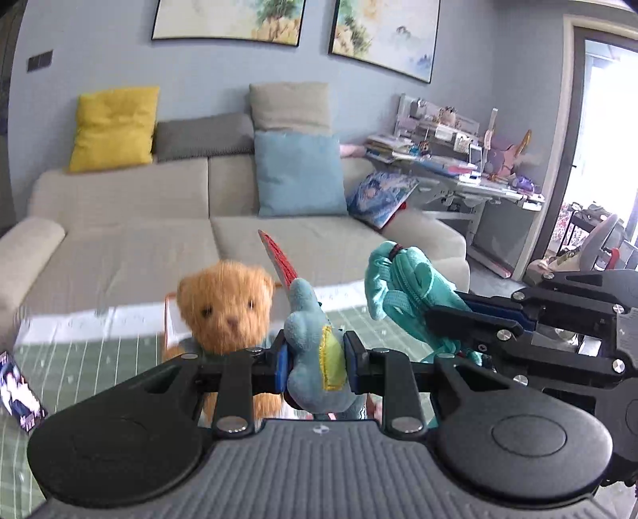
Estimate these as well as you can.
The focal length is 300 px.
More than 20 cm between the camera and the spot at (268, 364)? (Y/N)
N

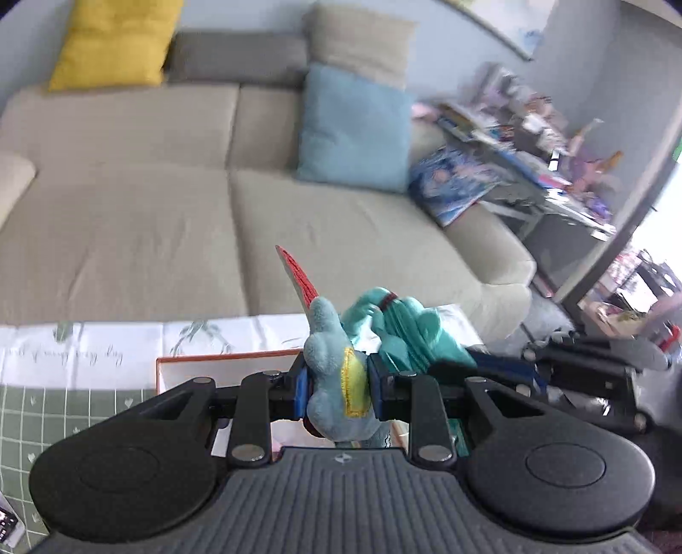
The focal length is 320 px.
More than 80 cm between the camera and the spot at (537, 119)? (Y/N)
Y

